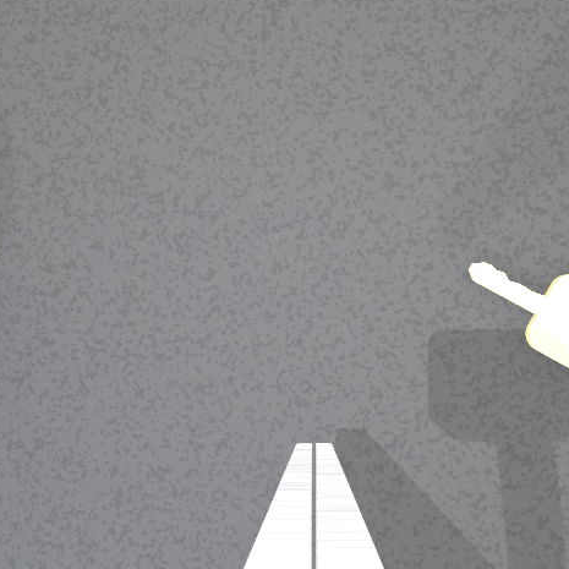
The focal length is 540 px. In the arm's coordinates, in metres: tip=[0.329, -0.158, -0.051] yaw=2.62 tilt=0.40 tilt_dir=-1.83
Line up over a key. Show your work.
Key: at (567, 318)
Where the gripper would land: (327, 416)
Error right in the image ≈ 0.075 m
Error up in the image ≈ 0.033 m
Image right, in the arm's axes = (cos(yaw), sin(yaw)) = (cos(2.62), sin(2.62)) = (-0.867, 0.498)
Image up, in the arm's axes = (-sin(yaw), cos(yaw)) = (-0.498, -0.867)
Move = error right × image right + error up × image up = 0.075 × (-0.867, 0.498) + 0.033 × (-0.498, -0.867) = (-0.081, 0.009) m
Goal = tip + move = (0.329, -0.158) + (-0.081, 0.009) = (0.248, -0.149) m
Distance to move = √((-0.081)² + 0.009²) = 0.081 m
Lined up before the move (within 0.02 m)? 0.081 ≥ 0.02, so no
